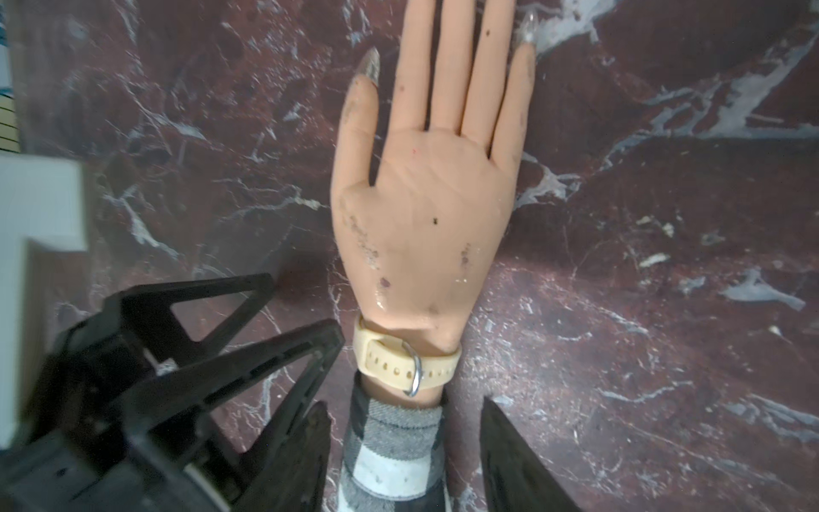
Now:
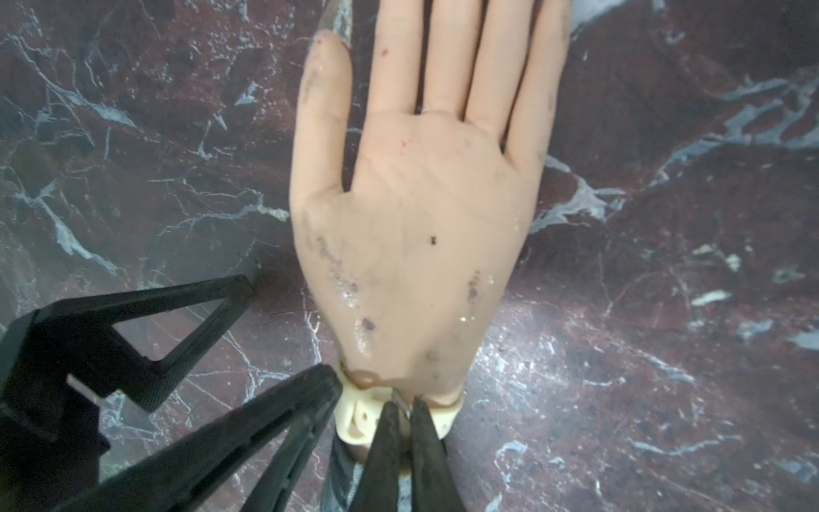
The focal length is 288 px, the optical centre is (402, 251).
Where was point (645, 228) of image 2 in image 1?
[597, 204]
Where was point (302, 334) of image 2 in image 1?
[325, 305]
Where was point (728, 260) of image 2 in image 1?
[665, 228]
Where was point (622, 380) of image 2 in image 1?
[589, 335]
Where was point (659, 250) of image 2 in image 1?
[610, 222]
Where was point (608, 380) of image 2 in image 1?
[578, 335]
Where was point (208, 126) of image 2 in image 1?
[262, 137]
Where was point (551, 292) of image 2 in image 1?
[527, 260]
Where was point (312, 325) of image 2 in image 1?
[334, 297]
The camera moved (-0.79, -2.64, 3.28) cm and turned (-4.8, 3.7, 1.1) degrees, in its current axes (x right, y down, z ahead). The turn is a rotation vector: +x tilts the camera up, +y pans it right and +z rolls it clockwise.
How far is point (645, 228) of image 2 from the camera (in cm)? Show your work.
In image 1: (597, 204)
Lens distortion: small
With the camera's turn undone = (597, 204) rotated by (4.8, -3.7, -1.1) degrees = (573, 178)
Shift in x = 573 - 645 = -72 px
Pixels from centre = 573 - 402 = 171 px
Depth = (focal length * move right - pixels from centre * move ahead) / shift = (288 * (-0.79) - 171 * 3.28) / (-72) = (-227.52 - 560.88) / (-72) = -788.4 / (-72) = 10.9 cm
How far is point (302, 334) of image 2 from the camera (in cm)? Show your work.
In image 1: (325, 305)
Lens distortion: small
With the camera's turn undone = (325, 305) rotated by (4.8, -3.7, -1.1) degrees = (307, 283)
Shift in y = 283 - 334 = -51 px
Pixels from centre = 283 - 251 = 32 px
Depth = (focal length * move down - pixels from centre * move ahead) / shift = (288 * (-2.64) - 32 * 3.28) / (-51) = (-760.32 - 104.96) / (-51) = -865.28 / (-51) = 17.0 cm
